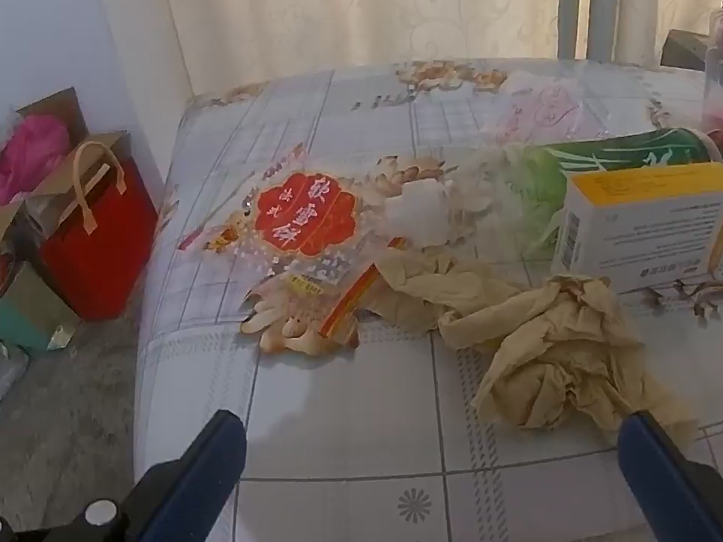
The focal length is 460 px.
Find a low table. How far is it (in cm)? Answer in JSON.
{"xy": [351, 461], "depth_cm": 19.7}
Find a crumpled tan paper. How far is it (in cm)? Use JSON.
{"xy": [546, 357], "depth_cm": 20.5}
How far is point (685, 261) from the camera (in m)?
0.251
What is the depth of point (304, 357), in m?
0.241
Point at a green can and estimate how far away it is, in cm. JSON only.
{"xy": [628, 151], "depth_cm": 25.8}
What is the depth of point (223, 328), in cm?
26.0
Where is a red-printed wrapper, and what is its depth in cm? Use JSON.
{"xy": [305, 220], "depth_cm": 29.1}
